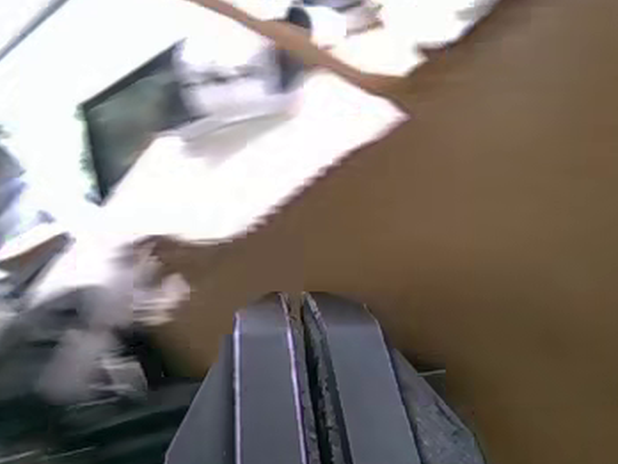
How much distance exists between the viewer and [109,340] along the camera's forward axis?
0.14 m

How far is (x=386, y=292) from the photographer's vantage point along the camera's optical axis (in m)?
0.10

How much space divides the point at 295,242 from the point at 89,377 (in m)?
0.06

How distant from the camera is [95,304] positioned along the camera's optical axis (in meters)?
0.15

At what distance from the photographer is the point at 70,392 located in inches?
5.13

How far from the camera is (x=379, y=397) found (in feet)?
0.24

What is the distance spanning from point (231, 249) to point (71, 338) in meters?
0.04

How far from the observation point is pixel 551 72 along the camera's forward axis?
0.09 metres

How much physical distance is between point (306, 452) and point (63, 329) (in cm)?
8.5

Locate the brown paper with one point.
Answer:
(604,244)

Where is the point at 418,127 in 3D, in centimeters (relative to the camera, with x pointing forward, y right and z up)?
(8.8, 1.3, 1.3)

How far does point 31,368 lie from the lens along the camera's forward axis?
0.13 metres

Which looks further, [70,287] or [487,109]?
[70,287]

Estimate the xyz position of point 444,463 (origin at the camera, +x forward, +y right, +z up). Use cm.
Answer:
(6.6, 1.3, -2.2)

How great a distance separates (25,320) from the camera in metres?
0.14
